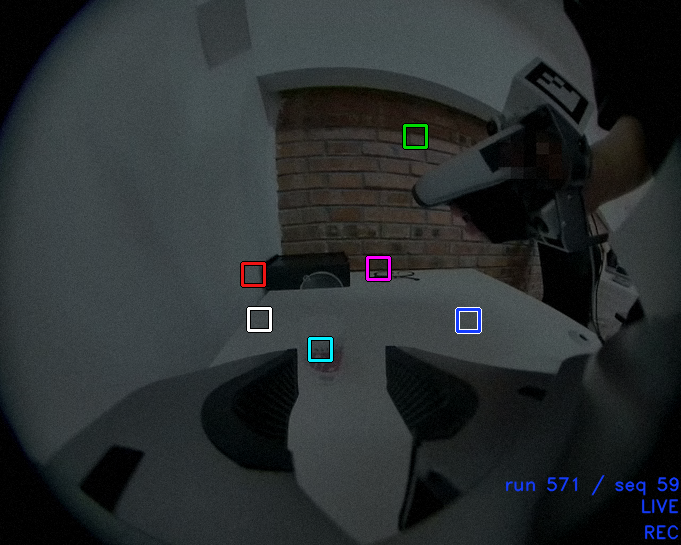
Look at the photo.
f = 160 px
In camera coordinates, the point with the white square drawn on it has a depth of 12.0 inches.
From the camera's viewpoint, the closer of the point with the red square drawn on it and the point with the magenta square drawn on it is the point with the red square drawn on it.
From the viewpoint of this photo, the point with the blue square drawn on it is 10.9 inches away.
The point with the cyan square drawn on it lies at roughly 6.0 inches from the camera.
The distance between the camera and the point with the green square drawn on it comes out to 17.8 inches.
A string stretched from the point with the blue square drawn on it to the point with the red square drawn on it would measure 20.0 inches.
